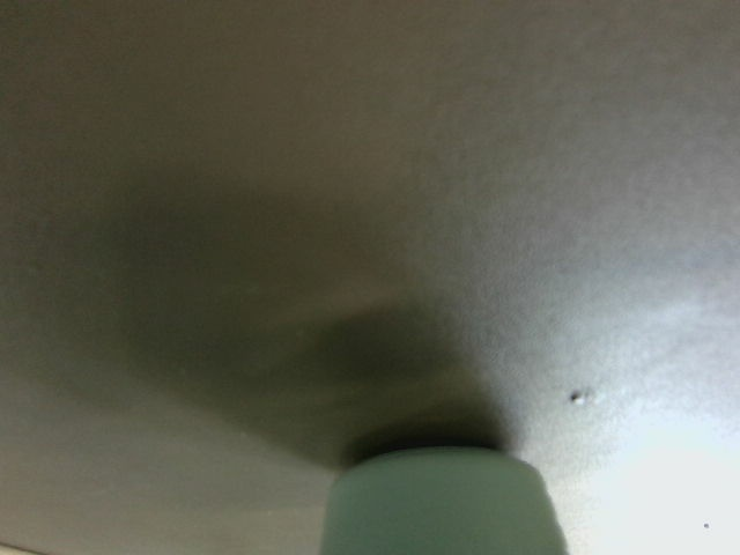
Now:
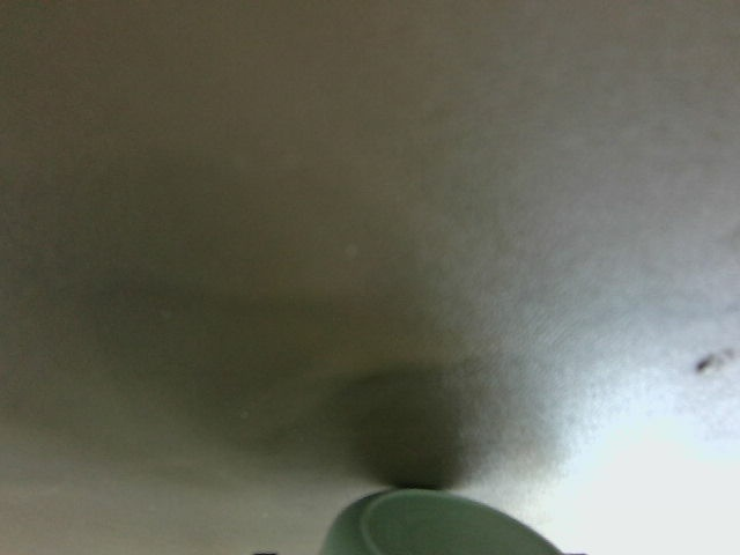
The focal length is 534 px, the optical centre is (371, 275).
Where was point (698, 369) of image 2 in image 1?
[572, 399]
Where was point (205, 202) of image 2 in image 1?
[203, 309]
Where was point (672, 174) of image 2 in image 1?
[493, 288]
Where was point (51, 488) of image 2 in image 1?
[98, 491]
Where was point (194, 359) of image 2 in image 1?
[203, 397]
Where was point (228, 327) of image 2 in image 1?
[225, 377]
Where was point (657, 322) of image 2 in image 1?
[525, 370]
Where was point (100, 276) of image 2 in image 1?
[138, 349]
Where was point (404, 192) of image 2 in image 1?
[326, 301]
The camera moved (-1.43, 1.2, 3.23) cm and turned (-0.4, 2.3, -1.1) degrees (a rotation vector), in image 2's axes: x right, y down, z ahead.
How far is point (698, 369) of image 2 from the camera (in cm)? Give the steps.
Same point in image 1: (572, 399)
Lens distortion: small
Corrected for the turn = (572, 399) rotated by (0.4, -2.3, 1.1) degrees = (545, 397)
Shift in x = 545 − 698 = -153 px
Pixels from centre = 545 − 371 = 174 px
Depth = (focal length × move right − pixels from centre × move ahead) / shift = (534 × (-1.43) − 174 × 3.23) / (-153) = (-763.62 − 562.02) / (-153) = -1325.64 / (-153) = 8.7 cm
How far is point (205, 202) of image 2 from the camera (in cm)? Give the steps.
Same point in image 1: (203, 309)
Lens distortion: small
Corrected for the turn = (203, 309) rotated by (0.4, -2.3, 1.1) degrees = (179, 302)
Shift in y = 302 − 202 = 100 px
Pixels from centre = 302 − 275 = 27 px
Depth = (focal length × move down − pixels from centre × move ahead) / shift = (534 × 1.2 − 27 × 3.23) / 100 = (640.8 − 87.21) / 100 = 553.59 / 100 = 5.5 cm
